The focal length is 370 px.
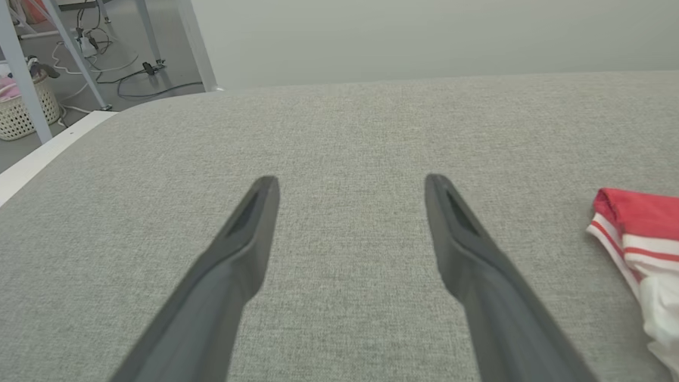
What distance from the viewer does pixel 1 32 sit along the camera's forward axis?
82.2cm

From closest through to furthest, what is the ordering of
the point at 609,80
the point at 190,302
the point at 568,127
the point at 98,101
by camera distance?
1. the point at 190,302
2. the point at 568,127
3. the point at 609,80
4. the point at 98,101

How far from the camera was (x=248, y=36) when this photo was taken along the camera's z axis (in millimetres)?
626

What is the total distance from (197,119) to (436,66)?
0.419 m

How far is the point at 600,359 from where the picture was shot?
0.165 m

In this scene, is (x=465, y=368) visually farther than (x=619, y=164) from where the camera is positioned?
No

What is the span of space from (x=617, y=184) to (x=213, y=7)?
61.8cm

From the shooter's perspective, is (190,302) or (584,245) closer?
(190,302)

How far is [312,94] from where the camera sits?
39.6 centimetres

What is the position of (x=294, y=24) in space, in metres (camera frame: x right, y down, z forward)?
(-0.075, -0.282, 0.599)

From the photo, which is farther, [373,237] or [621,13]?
[621,13]

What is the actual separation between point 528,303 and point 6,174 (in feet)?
3.011

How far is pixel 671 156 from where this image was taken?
0.250 m

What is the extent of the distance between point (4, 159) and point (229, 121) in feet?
4.265

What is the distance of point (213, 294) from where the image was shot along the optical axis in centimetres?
7.0

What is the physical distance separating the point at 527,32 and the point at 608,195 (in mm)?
450

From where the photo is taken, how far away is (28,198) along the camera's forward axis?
1.045 feet

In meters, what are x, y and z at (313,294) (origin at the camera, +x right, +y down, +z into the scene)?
(-0.014, 0.056, 0.205)

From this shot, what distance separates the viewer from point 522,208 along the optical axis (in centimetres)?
23.0

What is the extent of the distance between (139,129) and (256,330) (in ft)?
0.939

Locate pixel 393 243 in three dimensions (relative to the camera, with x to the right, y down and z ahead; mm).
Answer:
(32, 30, 222)

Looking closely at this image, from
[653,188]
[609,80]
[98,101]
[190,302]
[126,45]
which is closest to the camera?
[190,302]

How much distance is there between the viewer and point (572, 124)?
0.955 ft
